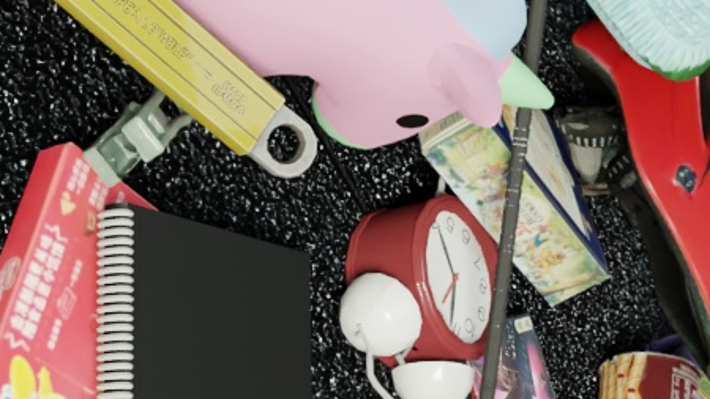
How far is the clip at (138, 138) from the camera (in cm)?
61.9
